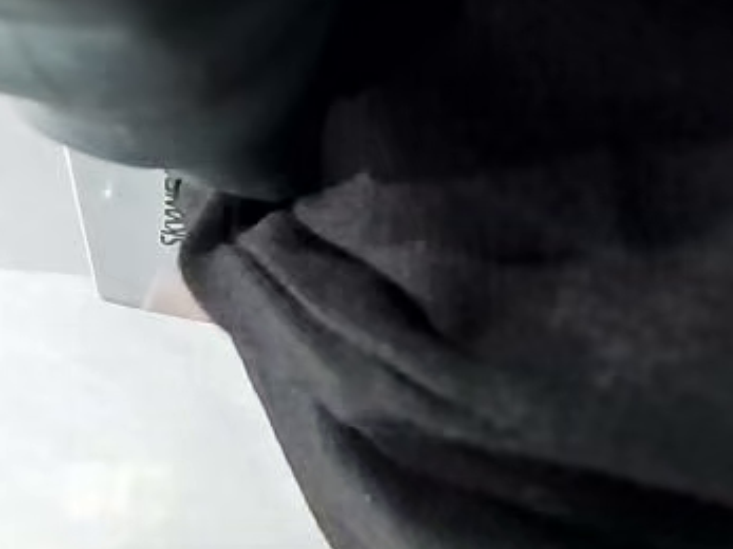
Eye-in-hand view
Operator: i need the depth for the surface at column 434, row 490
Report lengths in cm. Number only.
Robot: 7.8
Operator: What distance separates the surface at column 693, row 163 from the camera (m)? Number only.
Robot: 0.069
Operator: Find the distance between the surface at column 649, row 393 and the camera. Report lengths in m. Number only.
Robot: 0.070
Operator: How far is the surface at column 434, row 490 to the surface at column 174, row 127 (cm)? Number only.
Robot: 5.2
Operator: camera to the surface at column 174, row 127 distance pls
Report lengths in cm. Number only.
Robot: 7.9
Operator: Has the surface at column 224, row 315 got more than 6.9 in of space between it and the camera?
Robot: Nope.
